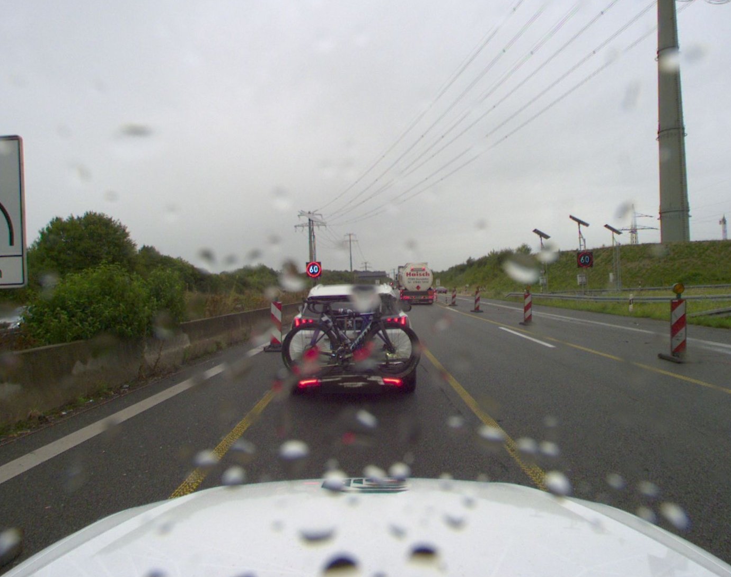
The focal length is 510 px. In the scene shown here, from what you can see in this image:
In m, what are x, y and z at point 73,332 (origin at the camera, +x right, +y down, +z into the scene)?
(-4.32, 0.64, 7.52)

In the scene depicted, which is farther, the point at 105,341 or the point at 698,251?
the point at 698,251

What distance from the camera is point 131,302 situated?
823 cm

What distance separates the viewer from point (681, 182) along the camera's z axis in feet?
245

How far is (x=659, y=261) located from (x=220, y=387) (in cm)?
6541

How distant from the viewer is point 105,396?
7227mm

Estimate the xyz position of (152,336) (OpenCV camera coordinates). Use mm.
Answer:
(-3957, 886, 9447)

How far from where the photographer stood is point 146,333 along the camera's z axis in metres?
9.04

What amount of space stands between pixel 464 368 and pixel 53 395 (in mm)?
7311

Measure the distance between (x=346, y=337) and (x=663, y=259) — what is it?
6563 centimetres

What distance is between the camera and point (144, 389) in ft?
25.4

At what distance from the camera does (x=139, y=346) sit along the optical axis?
29.1 ft

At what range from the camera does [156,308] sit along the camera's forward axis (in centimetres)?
904

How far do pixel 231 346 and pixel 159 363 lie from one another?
405 centimetres

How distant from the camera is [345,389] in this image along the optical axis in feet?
19.8

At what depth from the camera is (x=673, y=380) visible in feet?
26.4

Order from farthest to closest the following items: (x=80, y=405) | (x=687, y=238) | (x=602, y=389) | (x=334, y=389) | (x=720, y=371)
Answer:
(x=687, y=238)
(x=720, y=371)
(x=602, y=389)
(x=80, y=405)
(x=334, y=389)

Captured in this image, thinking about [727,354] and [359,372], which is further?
[727,354]

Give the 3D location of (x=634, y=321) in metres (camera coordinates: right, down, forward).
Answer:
(10.12, 1.23, 19.63)

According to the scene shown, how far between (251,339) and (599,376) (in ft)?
31.7

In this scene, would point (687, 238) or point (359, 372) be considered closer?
point (359, 372)

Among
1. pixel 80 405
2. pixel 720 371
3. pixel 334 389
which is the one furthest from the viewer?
pixel 720 371

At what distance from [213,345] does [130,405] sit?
5.57 m
